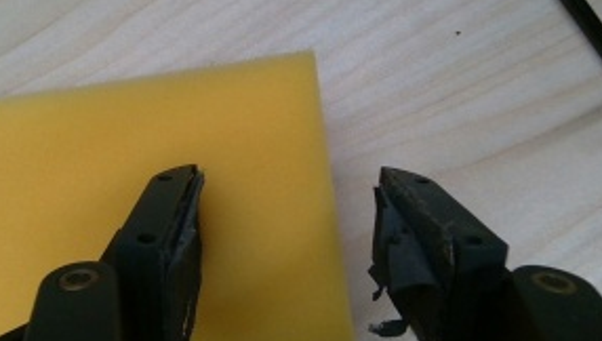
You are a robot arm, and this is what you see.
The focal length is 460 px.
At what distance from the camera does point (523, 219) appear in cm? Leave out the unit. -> 13.2
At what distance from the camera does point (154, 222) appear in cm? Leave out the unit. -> 7.1
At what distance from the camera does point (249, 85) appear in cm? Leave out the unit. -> 10.5
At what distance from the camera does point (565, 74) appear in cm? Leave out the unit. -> 14.1
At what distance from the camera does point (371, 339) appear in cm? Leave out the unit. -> 12.5
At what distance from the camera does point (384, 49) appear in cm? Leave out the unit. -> 14.1
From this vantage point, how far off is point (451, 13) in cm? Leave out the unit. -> 14.4
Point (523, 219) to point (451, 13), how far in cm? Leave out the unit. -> 6.4
